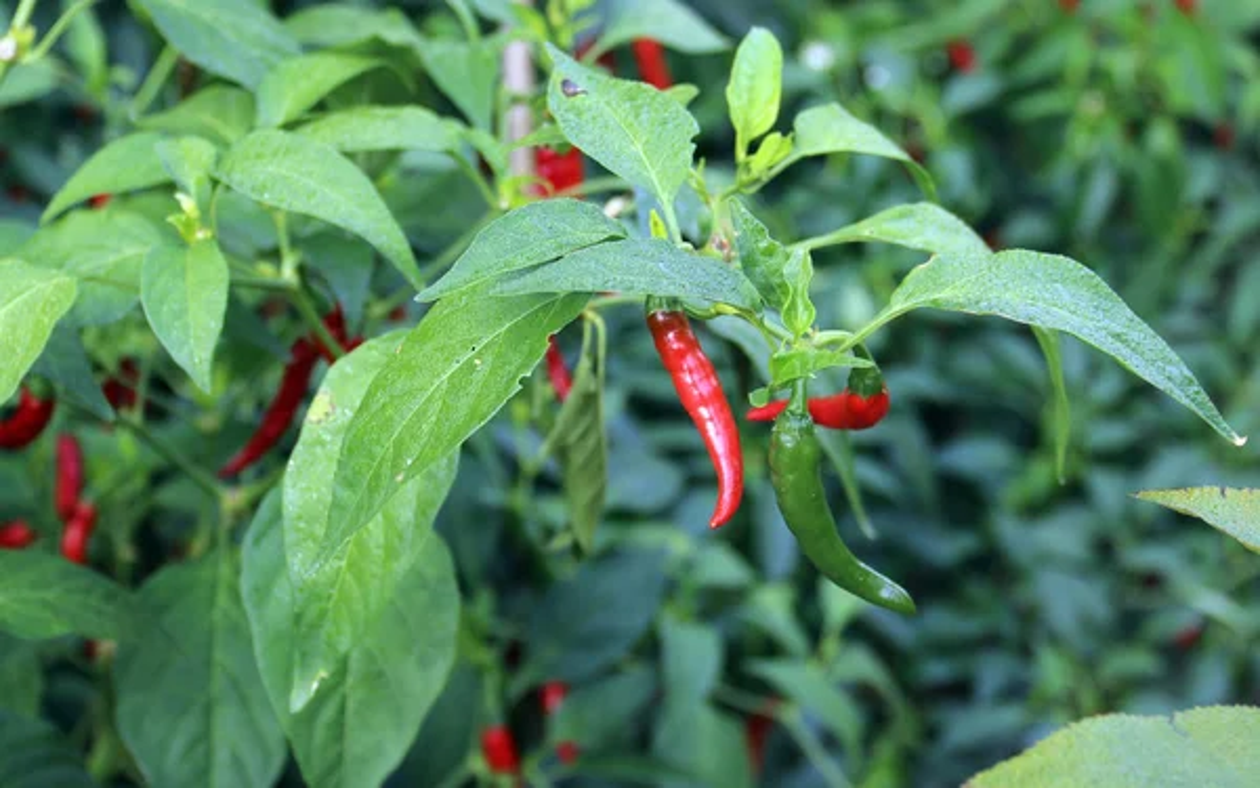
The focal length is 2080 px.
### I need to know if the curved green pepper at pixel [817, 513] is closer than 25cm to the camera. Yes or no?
No

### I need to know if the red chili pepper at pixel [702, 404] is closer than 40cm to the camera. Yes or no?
No

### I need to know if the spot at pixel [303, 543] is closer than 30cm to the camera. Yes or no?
No

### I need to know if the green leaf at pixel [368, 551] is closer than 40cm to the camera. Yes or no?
No

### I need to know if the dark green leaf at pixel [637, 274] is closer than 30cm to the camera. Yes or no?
No

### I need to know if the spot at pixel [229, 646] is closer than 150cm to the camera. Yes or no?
Yes

